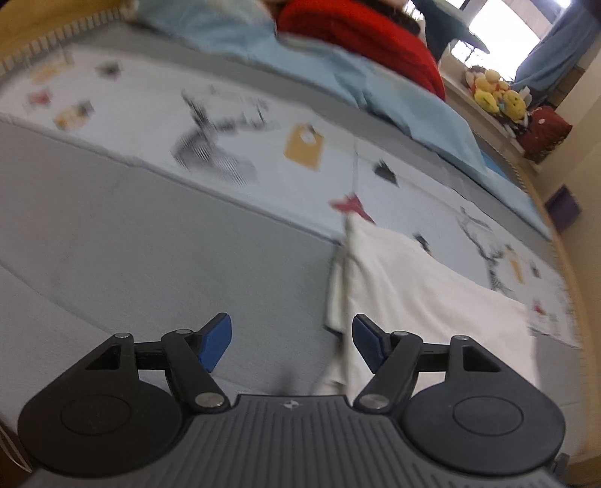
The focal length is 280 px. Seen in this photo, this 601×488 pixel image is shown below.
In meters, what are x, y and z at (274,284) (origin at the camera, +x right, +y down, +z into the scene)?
(-0.022, 0.037, 0.313)

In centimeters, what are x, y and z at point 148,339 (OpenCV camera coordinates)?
(-13.8, 8.3, 23.0)

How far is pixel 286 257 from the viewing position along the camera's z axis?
338mm

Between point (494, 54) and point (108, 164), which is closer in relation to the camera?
point (108, 164)

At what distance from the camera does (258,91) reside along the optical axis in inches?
21.23

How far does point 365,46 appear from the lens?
61.8 centimetres

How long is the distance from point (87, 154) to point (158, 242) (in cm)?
19.6

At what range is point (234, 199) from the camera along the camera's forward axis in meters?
0.357

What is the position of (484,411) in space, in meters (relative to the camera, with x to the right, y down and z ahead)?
(0.046, 0.039, 0.048)

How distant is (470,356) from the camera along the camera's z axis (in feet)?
0.263

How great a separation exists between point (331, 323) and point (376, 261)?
94mm

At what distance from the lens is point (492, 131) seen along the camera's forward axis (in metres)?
1.140

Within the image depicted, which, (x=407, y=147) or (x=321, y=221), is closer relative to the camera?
(x=321, y=221)

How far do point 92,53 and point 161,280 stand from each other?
689 millimetres

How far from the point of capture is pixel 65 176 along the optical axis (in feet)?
0.900

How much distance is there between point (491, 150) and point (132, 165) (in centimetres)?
156.7

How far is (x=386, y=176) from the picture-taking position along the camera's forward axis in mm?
531

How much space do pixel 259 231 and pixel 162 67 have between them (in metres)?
0.486

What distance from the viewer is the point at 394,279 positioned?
0.335 m

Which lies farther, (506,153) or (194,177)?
(506,153)

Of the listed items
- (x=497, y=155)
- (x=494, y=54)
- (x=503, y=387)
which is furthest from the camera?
(x=494, y=54)

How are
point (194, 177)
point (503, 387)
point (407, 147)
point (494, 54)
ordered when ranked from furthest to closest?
1. point (494, 54)
2. point (407, 147)
3. point (194, 177)
4. point (503, 387)

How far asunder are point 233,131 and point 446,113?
64.7cm
